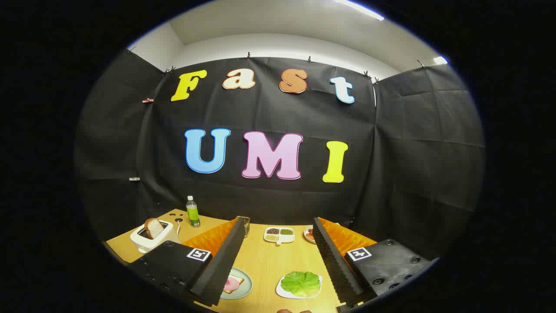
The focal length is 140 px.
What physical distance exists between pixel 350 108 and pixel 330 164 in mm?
506

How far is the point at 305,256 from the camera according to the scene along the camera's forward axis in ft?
1.56

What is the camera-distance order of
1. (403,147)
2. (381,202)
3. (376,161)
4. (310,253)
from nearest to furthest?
(310,253) → (403,147) → (381,202) → (376,161)

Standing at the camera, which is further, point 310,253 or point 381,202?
point 381,202

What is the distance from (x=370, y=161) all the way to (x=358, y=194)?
0.942ft

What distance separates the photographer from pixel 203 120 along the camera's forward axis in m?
0.81

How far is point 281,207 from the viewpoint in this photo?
85.2 cm

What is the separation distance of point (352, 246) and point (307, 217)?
86.7cm

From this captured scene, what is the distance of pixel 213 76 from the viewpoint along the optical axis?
0.80 metres

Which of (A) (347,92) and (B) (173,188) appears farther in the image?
(A) (347,92)

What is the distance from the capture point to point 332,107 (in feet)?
2.85

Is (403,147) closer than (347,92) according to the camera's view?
Yes

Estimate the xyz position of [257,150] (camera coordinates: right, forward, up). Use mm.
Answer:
(-142, 832, 79)

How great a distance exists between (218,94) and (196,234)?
39.14 inches

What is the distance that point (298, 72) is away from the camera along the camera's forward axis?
0.84 meters

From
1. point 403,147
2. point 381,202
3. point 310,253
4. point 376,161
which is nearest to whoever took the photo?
point 310,253

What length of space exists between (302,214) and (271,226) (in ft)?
0.75

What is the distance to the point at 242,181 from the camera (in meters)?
0.83

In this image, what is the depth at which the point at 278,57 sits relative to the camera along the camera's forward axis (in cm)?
82.3

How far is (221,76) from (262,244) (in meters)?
1.25

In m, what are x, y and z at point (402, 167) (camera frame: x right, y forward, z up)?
(0.777, 0.678, -0.039)

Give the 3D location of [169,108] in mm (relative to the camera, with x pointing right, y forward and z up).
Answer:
(-876, 771, 476)

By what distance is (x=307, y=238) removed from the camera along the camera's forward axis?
0.60 meters
